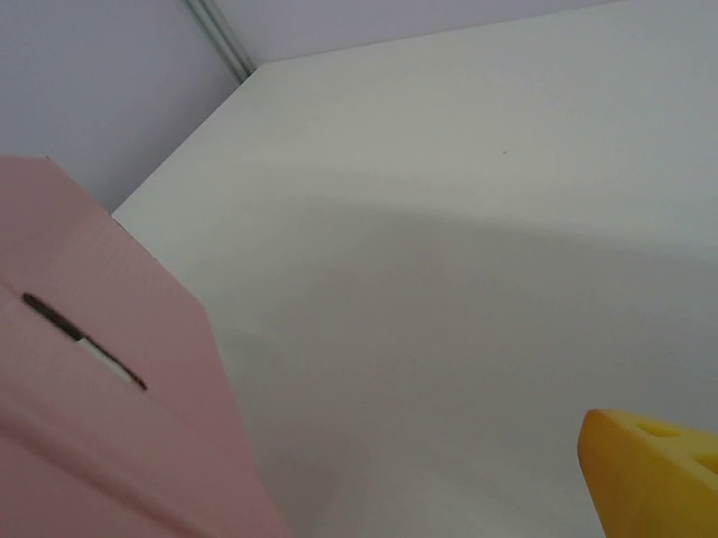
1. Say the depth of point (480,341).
About 25.7 centimetres
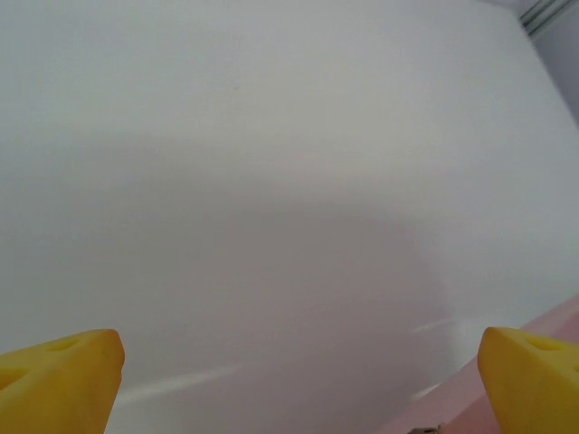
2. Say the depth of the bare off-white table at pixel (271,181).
About 29.7 centimetres
